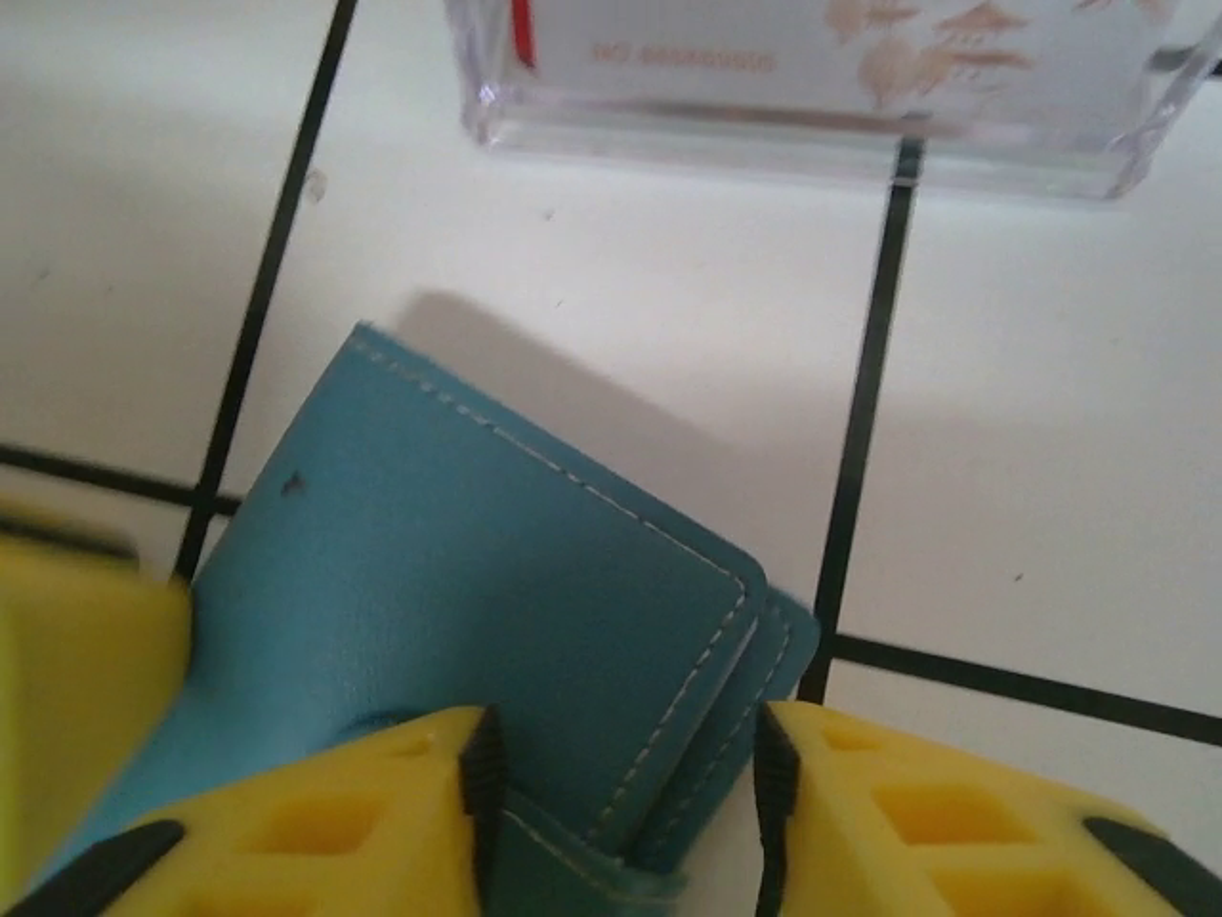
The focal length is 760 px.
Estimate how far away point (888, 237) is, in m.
0.118
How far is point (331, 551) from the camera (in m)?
0.101
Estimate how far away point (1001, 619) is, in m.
0.109
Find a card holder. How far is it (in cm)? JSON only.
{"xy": [426, 554], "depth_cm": 9.9}
